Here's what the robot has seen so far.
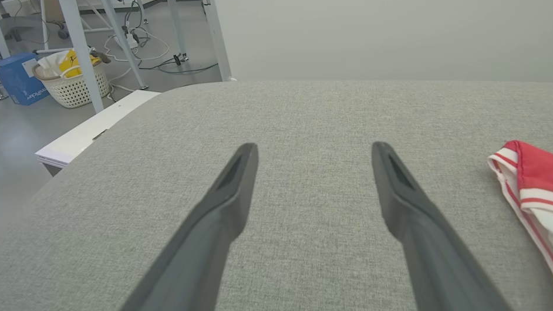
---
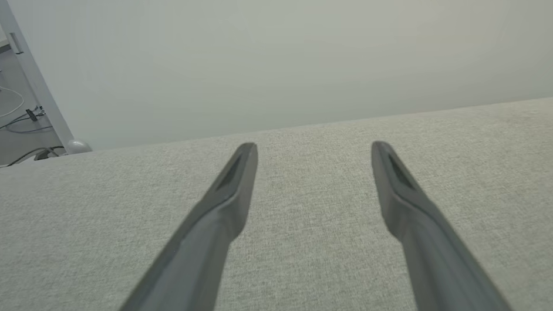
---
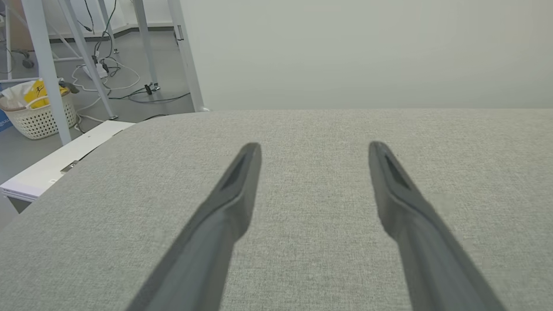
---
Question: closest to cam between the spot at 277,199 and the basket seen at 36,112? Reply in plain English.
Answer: That would be the spot at 277,199.

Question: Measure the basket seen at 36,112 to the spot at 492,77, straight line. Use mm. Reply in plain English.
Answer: I get 1598 millimetres.

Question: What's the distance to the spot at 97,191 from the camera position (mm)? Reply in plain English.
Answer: The depth is 346 millimetres.

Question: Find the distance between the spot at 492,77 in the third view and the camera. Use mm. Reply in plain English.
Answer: Roughly 586 millimetres from the viewpoint.

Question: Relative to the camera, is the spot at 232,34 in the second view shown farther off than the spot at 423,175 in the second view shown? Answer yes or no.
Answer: Yes

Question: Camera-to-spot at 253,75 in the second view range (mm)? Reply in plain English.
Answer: Its depth is about 522 millimetres.

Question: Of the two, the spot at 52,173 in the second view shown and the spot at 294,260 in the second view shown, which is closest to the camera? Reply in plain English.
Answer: The spot at 294,260 in the second view shown, it seems.

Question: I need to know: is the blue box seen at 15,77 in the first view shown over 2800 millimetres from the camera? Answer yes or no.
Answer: No

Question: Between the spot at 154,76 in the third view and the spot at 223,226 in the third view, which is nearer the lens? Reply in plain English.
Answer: The spot at 223,226 in the third view, by the look of it.

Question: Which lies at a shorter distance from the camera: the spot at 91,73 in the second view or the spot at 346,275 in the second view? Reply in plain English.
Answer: I'd say the spot at 346,275 in the second view.

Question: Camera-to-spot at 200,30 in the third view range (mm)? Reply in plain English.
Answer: It's about 658 millimetres away.

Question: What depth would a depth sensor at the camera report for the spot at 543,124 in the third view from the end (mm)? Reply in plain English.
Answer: I'd say 264 millimetres.

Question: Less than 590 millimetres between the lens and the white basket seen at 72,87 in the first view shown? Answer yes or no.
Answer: No

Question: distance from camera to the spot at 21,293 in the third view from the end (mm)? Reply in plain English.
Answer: 223 millimetres or so.

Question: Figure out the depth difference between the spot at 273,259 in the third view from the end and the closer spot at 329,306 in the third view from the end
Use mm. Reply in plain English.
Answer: 28 millimetres, approximately.

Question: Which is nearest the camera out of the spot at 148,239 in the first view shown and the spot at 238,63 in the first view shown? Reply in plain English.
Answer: I'd say the spot at 148,239 in the first view shown.

